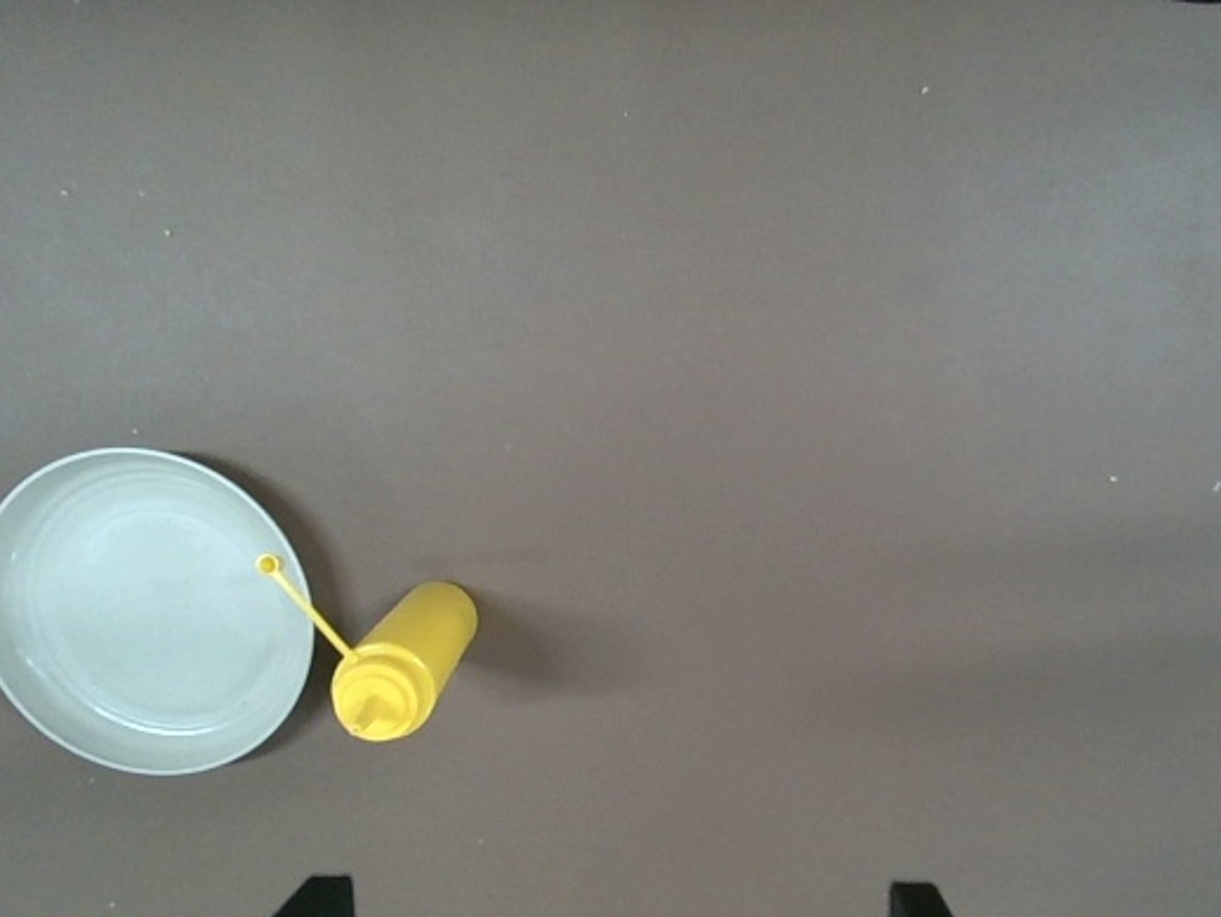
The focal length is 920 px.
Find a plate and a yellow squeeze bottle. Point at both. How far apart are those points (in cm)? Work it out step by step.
Plate: pixel (135, 635), depth ≈ 55.4 cm
Yellow squeeze bottle: pixel (392, 673), depth ≈ 41.4 cm
Gap across the image ≈ 20.4 cm
Depth gap = 55.4 − 41.4 = 14.0 cm
Total distance = √(gap across the image² + depth gap²) = √(20.4² + 14.0²) = 24.7 cm
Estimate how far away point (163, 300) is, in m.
0.519
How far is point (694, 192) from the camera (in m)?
0.512
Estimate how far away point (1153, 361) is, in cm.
53.7
